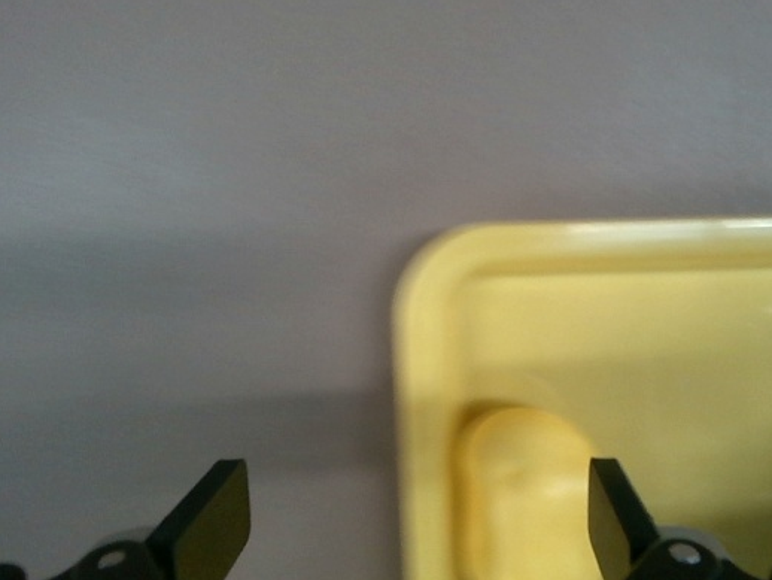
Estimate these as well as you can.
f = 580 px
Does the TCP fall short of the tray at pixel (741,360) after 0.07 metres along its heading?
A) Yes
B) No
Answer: A)
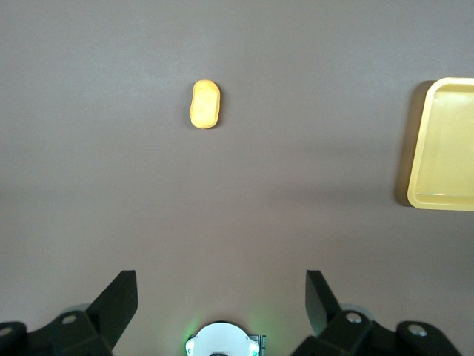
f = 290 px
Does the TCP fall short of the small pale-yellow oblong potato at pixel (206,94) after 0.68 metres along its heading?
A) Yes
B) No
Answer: B)
